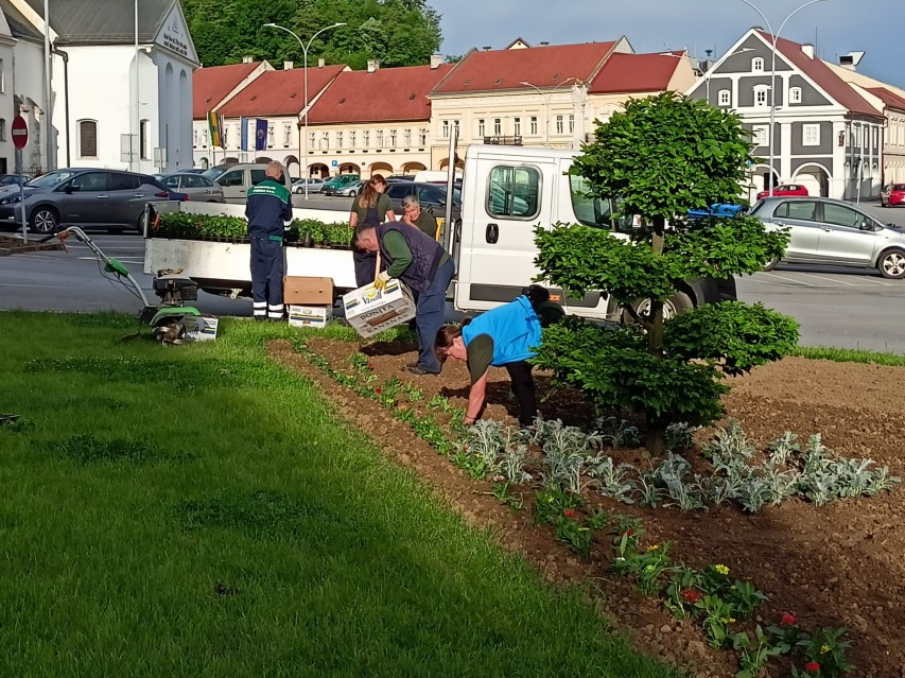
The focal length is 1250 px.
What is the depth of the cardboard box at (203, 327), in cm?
1246.9
